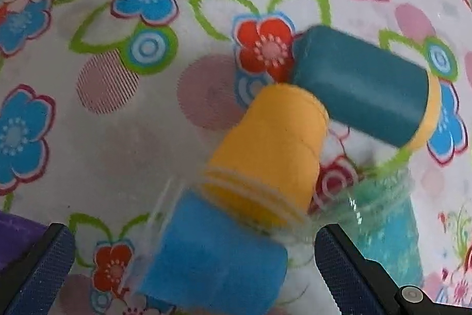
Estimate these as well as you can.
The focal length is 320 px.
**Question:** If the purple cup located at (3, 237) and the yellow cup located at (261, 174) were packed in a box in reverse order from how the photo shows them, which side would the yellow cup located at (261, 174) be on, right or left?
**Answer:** left

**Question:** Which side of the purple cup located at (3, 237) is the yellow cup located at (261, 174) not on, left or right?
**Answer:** left

